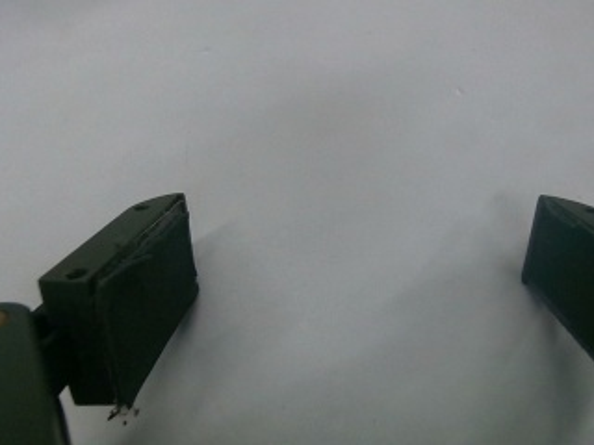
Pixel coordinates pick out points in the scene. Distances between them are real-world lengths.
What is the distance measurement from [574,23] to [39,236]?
182mm

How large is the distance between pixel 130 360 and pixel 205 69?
0.096 meters

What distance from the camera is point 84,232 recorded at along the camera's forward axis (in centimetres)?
11.3

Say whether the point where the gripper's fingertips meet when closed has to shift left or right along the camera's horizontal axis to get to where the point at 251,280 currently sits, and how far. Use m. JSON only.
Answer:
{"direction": "left", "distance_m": 0.032}

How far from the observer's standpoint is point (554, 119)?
0.117m

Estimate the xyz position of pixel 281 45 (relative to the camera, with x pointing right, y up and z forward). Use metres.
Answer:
(-0.005, 0.059, 0.135)

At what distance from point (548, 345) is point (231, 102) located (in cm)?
11.1

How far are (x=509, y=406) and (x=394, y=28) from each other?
0.394ft

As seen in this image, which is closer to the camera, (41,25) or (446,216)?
(446,216)

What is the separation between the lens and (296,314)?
10.1 centimetres

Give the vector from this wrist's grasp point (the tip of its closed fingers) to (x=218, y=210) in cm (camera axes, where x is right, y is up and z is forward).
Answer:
(-4.2, 0.5, 0.3)

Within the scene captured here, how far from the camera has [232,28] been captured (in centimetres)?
14.0

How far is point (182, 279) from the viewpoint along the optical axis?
9.0 centimetres

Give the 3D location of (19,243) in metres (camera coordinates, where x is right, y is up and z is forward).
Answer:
(-0.073, -0.006, 0.114)

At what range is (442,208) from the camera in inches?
4.29

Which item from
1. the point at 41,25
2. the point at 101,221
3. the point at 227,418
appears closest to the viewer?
the point at 227,418

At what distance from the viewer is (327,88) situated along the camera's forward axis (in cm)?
12.7

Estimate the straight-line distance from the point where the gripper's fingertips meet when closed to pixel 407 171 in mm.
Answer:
21

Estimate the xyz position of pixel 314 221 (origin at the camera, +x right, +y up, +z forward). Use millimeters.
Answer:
(5, 0, 110)

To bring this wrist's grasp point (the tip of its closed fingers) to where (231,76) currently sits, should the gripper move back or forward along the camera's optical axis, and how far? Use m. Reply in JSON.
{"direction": "forward", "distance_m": 0.021}

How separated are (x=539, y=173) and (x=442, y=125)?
0.103 feet

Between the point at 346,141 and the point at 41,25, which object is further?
the point at 41,25

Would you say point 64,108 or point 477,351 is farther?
point 64,108

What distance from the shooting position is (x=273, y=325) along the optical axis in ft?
0.329

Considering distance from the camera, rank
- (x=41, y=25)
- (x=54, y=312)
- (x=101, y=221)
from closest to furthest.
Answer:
(x=54, y=312), (x=101, y=221), (x=41, y=25)

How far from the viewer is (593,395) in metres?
0.088

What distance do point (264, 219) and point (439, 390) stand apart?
0.201ft
